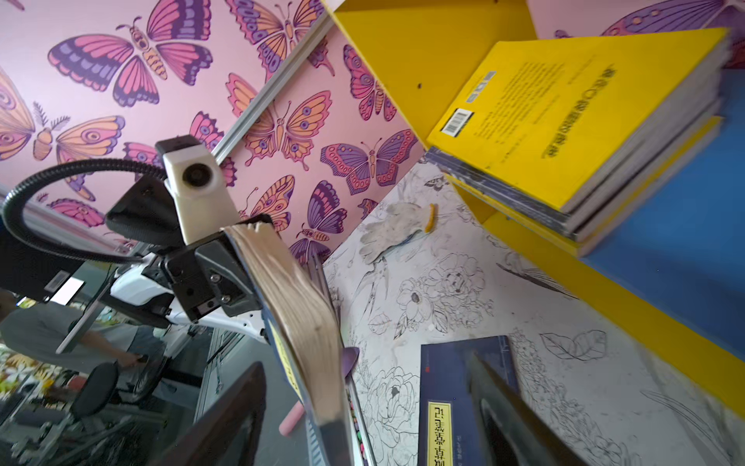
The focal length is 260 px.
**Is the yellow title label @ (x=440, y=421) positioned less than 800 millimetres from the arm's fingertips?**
yes

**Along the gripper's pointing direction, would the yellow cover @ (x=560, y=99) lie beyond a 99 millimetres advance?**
yes

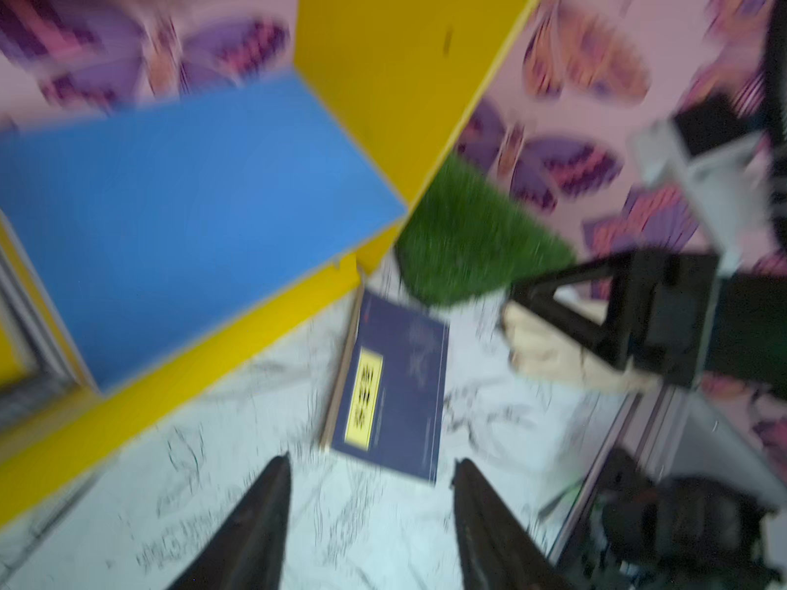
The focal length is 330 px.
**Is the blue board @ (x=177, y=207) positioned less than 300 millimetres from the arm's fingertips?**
yes

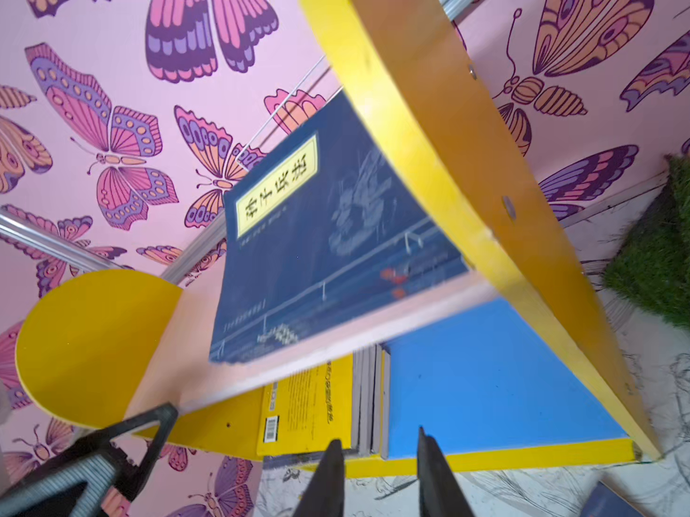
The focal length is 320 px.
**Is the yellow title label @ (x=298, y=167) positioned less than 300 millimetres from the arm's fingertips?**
yes

